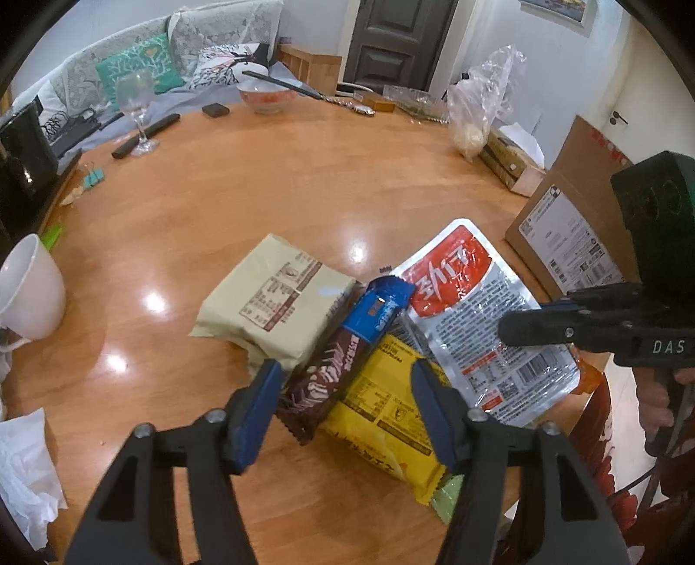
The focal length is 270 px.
From the camera, how far is the point at (474, 447)? Roughly is fine.
Answer:
6 centimetres
Estimate the true distance between the point at (474, 188) and the point at (411, 141). Roughly is fine.
Answer:
14 centimetres
depth from camera for the point at (446, 474)
Roughly is fine.
Answer:
13 centimetres
Say whether the point at (363, 257) sits closer to the lens than the point at (233, 134) does. Answer yes or no.
Answer:
yes
